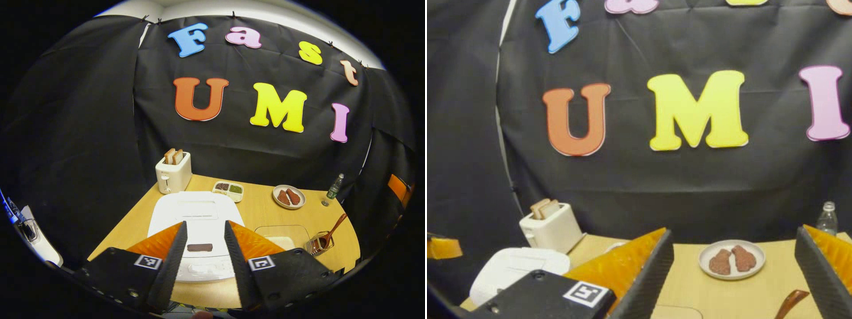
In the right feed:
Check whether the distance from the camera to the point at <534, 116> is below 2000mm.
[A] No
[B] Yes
B
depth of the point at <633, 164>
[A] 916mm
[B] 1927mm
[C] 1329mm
A
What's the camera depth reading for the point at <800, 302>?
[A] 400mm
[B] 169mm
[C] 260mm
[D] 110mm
A
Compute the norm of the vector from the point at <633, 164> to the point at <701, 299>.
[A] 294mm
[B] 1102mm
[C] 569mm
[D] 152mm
C
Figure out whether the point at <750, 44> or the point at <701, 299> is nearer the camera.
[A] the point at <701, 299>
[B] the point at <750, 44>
A
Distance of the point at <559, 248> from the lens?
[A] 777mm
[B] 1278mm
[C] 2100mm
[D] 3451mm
A
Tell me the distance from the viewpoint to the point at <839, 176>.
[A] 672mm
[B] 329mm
A
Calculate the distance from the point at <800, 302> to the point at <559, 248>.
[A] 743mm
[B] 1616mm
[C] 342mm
A
